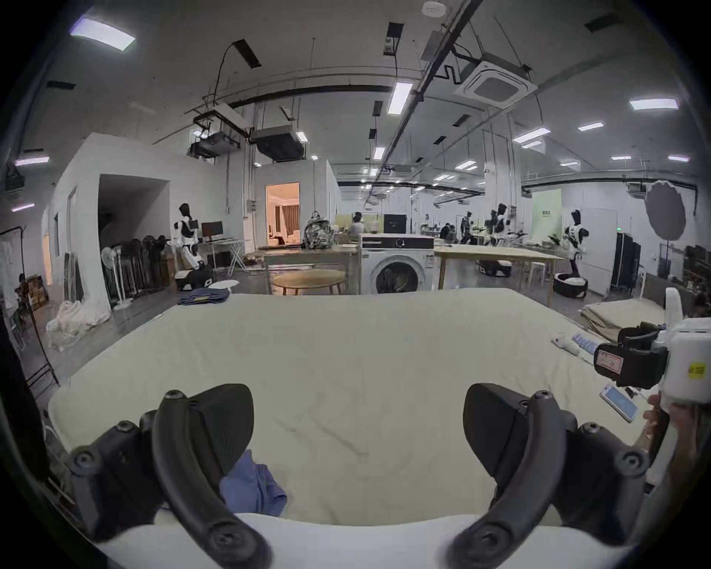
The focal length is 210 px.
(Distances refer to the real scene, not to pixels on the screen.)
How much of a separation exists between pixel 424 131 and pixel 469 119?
2.158 metres

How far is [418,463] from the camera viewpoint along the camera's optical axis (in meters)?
0.264

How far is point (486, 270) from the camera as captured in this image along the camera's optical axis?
12.951ft

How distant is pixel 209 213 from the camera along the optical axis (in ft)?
15.854

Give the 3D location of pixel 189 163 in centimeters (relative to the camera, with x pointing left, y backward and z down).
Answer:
(428.1, -370.0, -311.5)

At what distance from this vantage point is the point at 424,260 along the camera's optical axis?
163.5cm

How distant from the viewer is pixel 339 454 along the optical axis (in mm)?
291

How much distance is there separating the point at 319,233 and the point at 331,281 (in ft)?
1.459

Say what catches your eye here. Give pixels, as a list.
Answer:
- crumpled blue shirt (253, 488)

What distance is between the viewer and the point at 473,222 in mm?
6197

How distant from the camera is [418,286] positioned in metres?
1.712

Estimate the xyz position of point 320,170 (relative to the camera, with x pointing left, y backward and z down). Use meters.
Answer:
(1.093, -5.941, -3.604)

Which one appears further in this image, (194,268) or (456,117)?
(456,117)

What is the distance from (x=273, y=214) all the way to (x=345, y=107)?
4.537 meters

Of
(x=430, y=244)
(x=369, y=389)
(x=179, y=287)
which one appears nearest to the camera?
(x=369, y=389)

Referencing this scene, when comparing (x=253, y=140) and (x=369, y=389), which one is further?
(x=253, y=140)

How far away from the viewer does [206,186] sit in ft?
14.901

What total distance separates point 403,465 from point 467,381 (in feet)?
0.939
